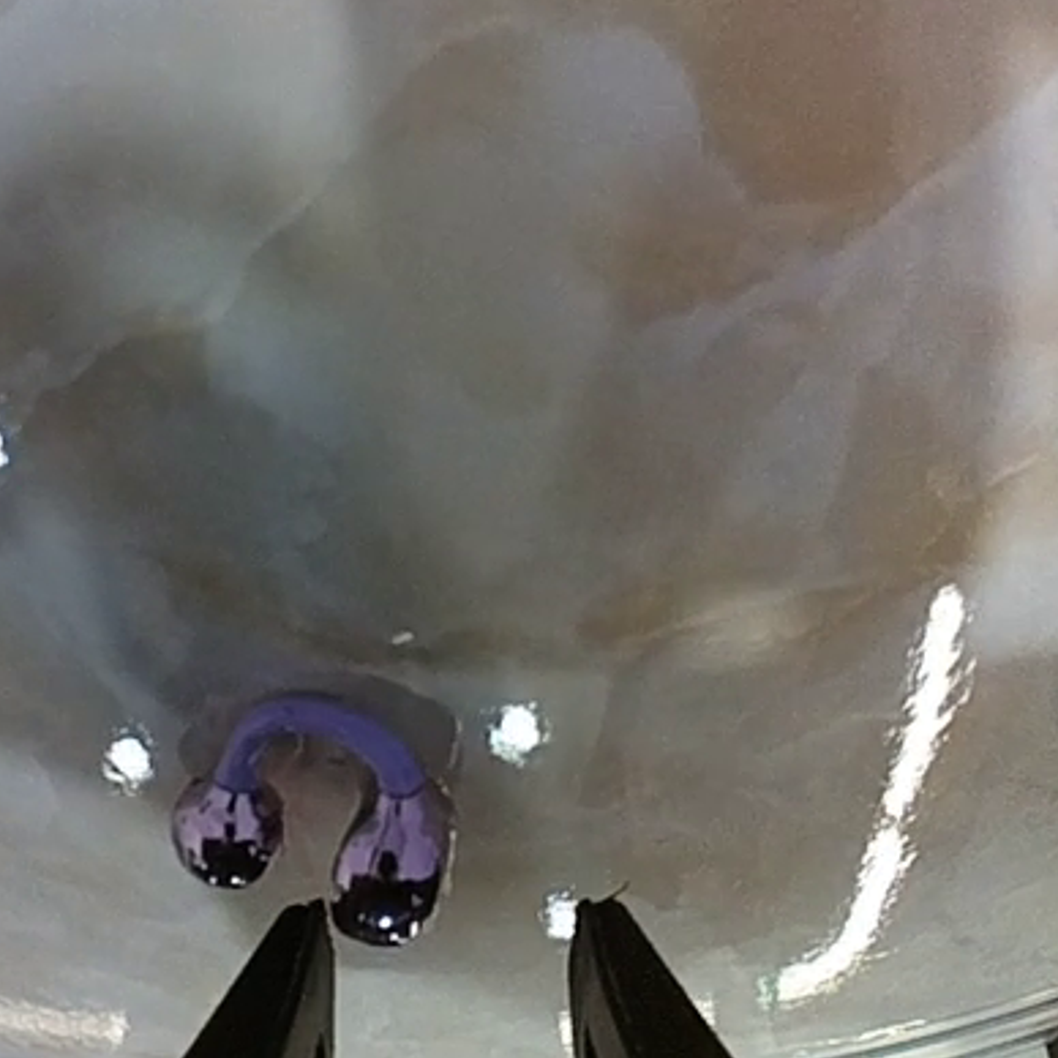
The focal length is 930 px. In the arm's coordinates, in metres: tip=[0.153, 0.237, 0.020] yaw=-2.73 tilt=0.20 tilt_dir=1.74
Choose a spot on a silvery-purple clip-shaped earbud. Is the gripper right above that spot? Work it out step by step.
Silvery-purple clip-shaped earbud: at (391, 865)
Going straight down, the gripper lands at: (454, 848)
Offset right in the image ≈ -0.005 m
Offset up in the image ≈ 0.019 m
Image right, in the arm's axes = (cos(yaw), sin(yaw)) = (cos(-2.73), sin(-2.73)) = (-0.916, -0.400)
Image up, in the arm's axes = (-sin(yaw), cos(yaw)) = (0.400, -0.916)
Move = offset right × image right + offset up × image up = -0.005 × (-0.916, -0.400) + 0.019 × (0.400, -0.916) = (0.012, -0.015) m
Target = tip + move = (0.153, 0.237) + (0.012, -0.015) = (0.165, 0.222) m
Distance to move = √(0.012² + (-0.015)²) = 0.019 m
Lined up (within 0.02 m)? 0.019 < 0.02, so yes
